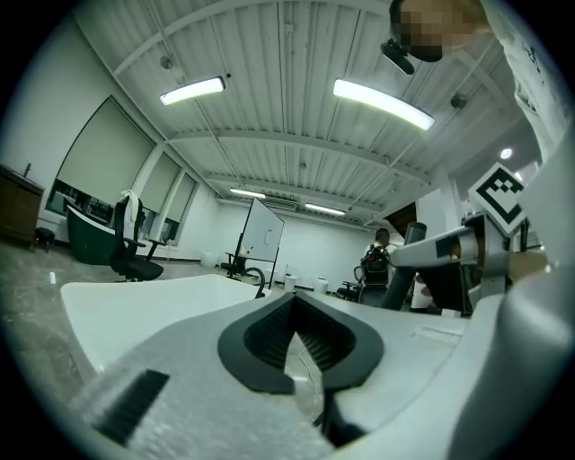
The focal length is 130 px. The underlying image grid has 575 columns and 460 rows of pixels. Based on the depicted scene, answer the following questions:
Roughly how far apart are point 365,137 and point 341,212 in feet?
7.468

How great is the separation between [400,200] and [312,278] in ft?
11.921

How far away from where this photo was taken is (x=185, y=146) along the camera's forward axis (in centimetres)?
260.5

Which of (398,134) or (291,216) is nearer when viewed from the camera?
(398,134)

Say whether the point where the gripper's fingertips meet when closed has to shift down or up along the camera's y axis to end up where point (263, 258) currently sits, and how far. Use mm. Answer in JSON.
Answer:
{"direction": "down", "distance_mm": 494}

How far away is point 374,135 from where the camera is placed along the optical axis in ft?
5.438

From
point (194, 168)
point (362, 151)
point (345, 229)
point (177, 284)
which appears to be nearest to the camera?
point (177, 284)

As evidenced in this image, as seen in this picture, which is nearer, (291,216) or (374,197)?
(374,197)

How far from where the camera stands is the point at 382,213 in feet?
11.492

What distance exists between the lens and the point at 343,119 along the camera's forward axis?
1.565 meters

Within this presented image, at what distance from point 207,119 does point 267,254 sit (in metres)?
2.776

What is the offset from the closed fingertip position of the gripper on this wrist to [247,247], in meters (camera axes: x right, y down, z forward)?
(-0.632, 0.227, 1.751)

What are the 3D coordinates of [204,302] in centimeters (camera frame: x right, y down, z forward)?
(-90.4, 77.5, 116.6)

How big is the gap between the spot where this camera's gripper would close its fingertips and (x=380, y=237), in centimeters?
180.7

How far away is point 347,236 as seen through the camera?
195.49 inches

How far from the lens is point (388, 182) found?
2574 millimetres

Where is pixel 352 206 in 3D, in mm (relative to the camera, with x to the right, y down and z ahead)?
(1698, -602, 3583)

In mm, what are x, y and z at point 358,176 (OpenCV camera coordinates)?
(1459, -1129, 2721)

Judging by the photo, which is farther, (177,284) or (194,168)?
(194,168)

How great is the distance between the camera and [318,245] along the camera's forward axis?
16.058 ft

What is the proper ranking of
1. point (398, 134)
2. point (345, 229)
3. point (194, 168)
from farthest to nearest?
point (345, 229)
point (194, 168)
point (398, 134)

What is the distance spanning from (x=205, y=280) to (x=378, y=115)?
2950mm

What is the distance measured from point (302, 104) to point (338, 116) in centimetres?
52.8

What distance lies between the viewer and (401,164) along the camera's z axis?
1928 millimetres

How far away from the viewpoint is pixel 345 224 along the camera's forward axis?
473.5 cm

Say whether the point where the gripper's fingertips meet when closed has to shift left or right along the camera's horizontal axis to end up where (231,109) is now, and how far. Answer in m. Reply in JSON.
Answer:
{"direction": "left", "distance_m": 0.972}

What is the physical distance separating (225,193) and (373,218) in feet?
17.759
